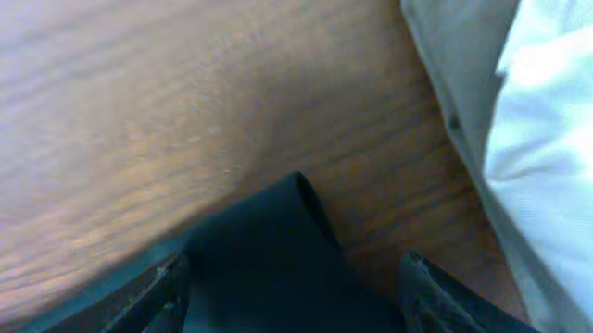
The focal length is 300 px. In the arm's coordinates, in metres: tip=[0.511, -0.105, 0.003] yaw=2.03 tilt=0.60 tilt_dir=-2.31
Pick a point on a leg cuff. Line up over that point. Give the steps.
Leg cuff: pixel (269, 241)
Where the gripper would land: (300, 268)
Error right in the image ≈ -0.012 m
Error up in the image ≈ 0.009 m
Image right, in the arm's axes = (cos(yaw), sin(yaw)) = (cos(2.03), sin(2.03)) = (-0.443, 0.896)
Image up, in the arm's axes = (-sin(yaw), cos(yaw)) = (-0.896, -0.443)
Move = error right × image right + error up × image up = -0.012 × (-0.443, 0.896) + 0.009 × (-0.896, -0.443) = (-0.003, -0.015) m
Goal = tip + move = (0.511, -0.105) + (-0.003, -0.015) = (0.508, -0.120) m
Length of the move = √((-0.003)² + (-0.015)²) = 0.015 m
Lined up already (within 0.02 m)? 0.015 < 0.02, so yes
